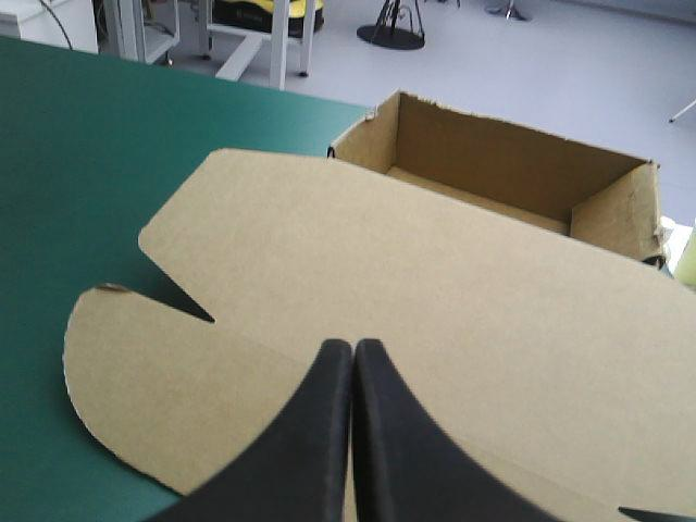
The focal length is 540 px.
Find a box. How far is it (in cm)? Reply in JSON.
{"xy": [585, 193], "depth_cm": 59.1}
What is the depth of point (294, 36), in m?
2.84
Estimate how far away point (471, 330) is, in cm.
36.8
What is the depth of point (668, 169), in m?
2.47
